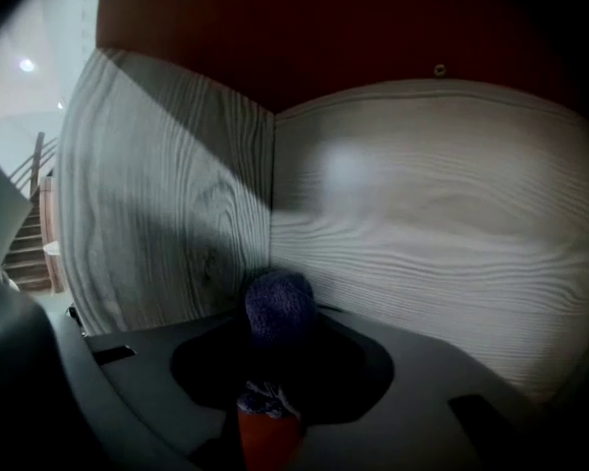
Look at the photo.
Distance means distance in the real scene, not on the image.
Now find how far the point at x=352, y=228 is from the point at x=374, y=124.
0.064 metres
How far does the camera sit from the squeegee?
No squeegee in this image
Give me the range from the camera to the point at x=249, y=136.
0.096 metres
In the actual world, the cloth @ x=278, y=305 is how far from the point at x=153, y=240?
0.073 metres
